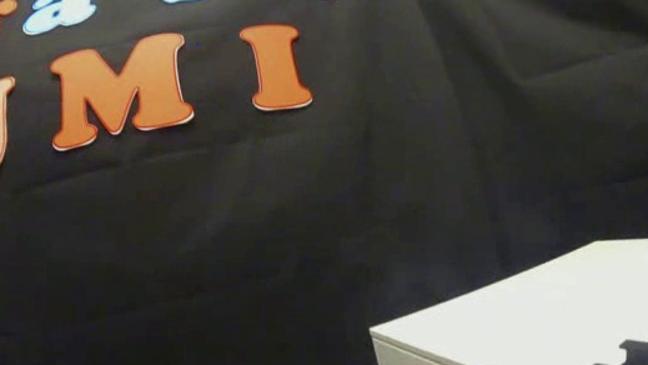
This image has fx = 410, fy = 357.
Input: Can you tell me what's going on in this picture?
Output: Orange and light blue cut-out letters, including an M and an I, are on a creased black cloth, with part of a white, box-like object at the lower right.
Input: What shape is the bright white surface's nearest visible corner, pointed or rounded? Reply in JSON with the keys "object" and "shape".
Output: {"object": "corner of the white surface", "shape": "pointed"}
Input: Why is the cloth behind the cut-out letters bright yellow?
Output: The cloth behind the letters is actually black, not yellow.
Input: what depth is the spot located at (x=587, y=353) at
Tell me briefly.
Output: Roughly 10.4 inches from the viewpoint.
